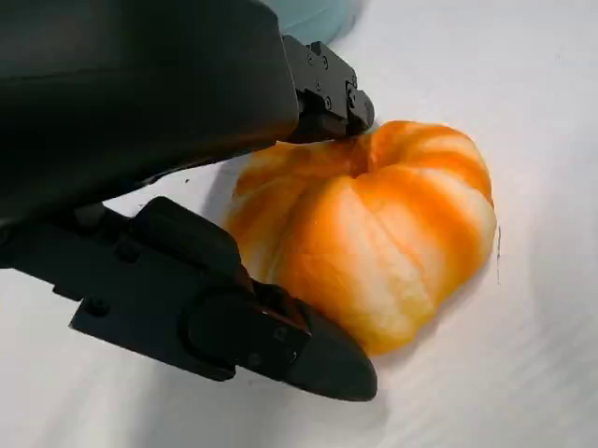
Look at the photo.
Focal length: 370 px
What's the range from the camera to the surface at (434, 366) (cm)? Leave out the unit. 12.7
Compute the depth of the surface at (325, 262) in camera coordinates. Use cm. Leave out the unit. 11.3
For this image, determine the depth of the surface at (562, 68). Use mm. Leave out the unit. 167
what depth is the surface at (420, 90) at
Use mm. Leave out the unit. 187
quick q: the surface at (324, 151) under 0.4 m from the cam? yes
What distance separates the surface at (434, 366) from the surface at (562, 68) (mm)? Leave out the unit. 148
